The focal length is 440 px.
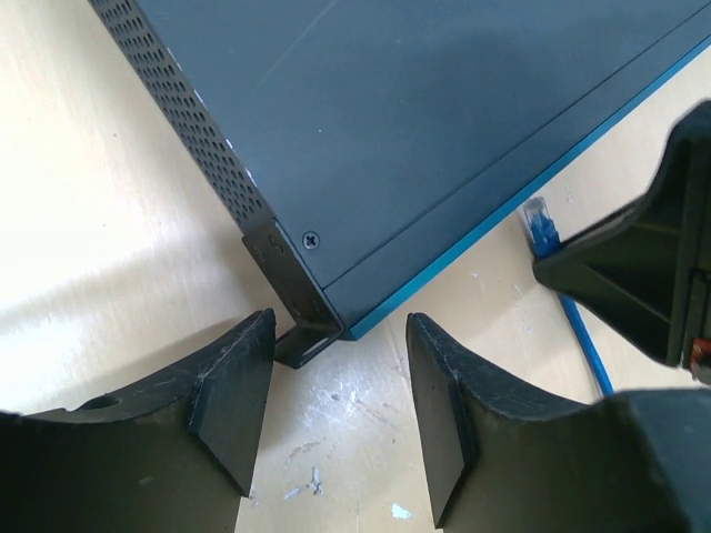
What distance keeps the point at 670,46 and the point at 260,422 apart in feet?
0.848

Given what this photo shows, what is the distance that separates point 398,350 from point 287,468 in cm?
6.6

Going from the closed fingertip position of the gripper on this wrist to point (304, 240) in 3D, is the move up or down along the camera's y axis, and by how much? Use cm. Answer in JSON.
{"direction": "up", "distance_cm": 2.6}

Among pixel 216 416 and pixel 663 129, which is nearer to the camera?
pixel 216 416

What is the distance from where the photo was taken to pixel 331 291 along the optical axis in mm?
134

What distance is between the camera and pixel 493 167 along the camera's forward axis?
163mm

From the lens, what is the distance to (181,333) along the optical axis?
152 mm

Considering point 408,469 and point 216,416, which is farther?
point 408,469

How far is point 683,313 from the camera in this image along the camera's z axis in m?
0.153

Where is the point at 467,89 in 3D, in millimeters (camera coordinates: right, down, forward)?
(40, -68, 161)

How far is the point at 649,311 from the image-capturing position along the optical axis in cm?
17.6

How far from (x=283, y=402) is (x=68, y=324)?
78 mm

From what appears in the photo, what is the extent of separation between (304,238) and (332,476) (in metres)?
0.102

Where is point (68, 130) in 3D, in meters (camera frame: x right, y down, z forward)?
(-0.095, -0.046, 0.140)

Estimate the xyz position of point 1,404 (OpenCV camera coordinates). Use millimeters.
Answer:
(-106, 39, 128)

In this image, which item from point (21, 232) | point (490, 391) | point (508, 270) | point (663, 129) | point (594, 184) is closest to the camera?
point (490, 391)

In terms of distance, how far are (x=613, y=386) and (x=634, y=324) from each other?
0.308 feet

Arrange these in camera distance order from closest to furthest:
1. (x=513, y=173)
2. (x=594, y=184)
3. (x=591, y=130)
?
(x=513, y=173), (x=591, y=130), (x=594, y=184)

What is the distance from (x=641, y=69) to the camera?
205 millimetres

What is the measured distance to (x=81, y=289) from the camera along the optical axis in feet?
0.456

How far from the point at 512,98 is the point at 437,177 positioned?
5.1cm

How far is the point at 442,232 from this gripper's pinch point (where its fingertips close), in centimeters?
4.6

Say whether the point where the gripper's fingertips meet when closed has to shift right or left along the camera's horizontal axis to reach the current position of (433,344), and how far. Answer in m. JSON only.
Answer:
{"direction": "right", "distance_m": 0.024}

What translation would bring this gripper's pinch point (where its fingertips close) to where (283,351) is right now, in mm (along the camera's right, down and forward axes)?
(-22, 13, 9)

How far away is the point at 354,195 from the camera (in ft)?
0.455

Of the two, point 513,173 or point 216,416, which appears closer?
point 216,416

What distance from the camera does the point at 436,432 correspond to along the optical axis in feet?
0.305
